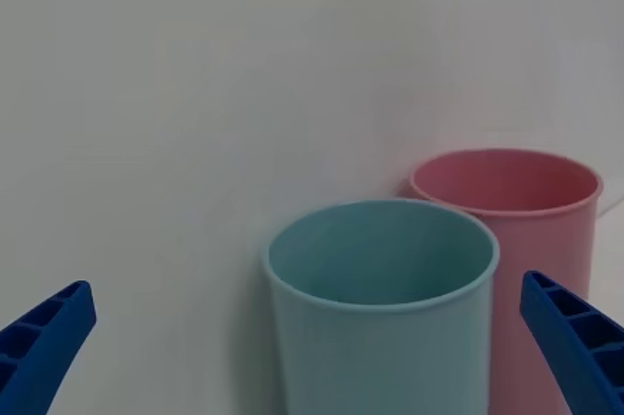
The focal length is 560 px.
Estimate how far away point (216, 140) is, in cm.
40.8
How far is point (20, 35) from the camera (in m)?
0.316
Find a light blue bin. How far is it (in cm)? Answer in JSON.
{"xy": [385, 391], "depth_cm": 34.9}
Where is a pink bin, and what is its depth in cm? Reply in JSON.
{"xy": [530, 243], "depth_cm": 44.3}
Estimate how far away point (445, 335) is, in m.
0.346
